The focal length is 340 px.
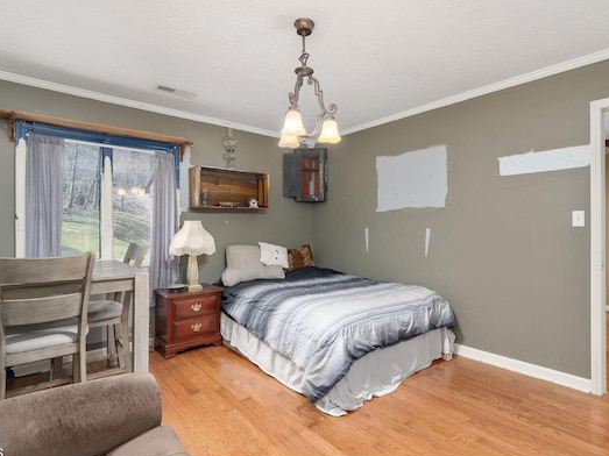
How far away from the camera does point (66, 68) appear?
2646mm

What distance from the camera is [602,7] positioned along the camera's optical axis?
183 cm

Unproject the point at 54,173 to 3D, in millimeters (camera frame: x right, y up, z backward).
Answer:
(-2076, 449, -2888)

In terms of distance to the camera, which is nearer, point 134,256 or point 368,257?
point 134,256

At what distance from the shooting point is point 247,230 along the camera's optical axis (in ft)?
13.5

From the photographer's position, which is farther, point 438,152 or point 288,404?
point 438,152

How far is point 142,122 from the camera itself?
3404 millimetres

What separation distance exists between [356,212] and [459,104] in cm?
159

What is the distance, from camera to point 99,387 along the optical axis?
46.0 inches

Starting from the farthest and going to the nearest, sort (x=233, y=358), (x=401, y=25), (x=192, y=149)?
1. (x=192, y=149)
2. (x=233, y=358)
3. (x=401, y=25)

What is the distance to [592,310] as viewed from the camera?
235 centimetres

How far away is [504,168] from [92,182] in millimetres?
3640

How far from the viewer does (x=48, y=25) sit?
82.9 inches

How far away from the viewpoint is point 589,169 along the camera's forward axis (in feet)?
7.76

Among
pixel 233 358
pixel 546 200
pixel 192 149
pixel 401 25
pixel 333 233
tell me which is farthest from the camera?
pixel 333 233

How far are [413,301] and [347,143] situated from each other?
86.9 inches

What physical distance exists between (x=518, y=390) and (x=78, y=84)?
4.24m

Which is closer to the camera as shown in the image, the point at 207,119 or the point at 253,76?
the point at 253,76

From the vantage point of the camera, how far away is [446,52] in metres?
2.34

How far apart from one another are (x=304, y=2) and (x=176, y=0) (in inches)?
27.2

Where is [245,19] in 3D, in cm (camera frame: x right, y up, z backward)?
(-34, 122, -200)

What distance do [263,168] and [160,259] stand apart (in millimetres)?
1630

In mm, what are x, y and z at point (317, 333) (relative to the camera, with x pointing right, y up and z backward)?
(89, -710, -2288)
